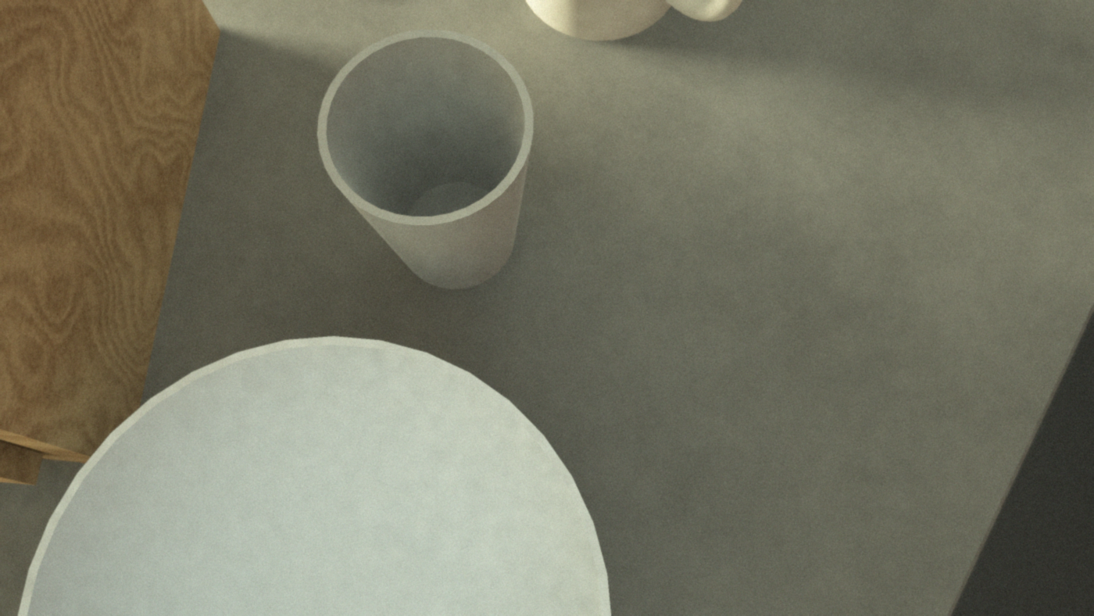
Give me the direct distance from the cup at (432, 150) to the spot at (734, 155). 13 centimetres
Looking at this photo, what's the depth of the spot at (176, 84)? 42 centimetres
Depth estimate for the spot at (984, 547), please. 105 centimetres
